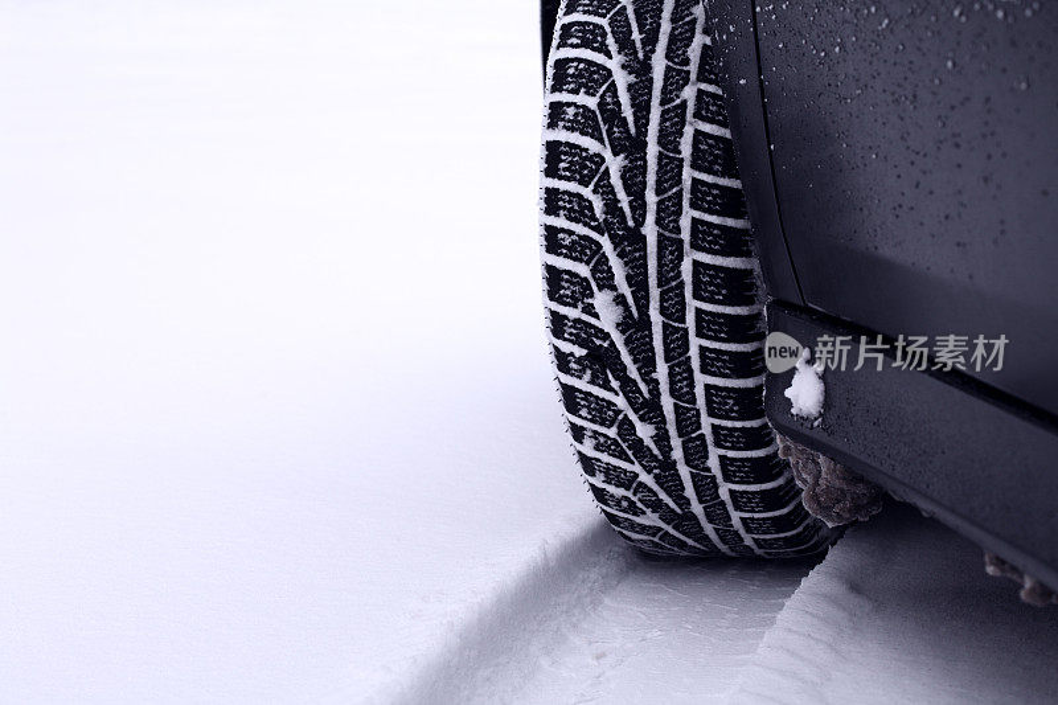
How far away does the clump of snow @ (806, 389) sit from the point where this was shot (feet)?
Approximately 5 ft
Can you tell whether the clump of snow @ (806, 389) is broader than 0.06 ft?
Yes
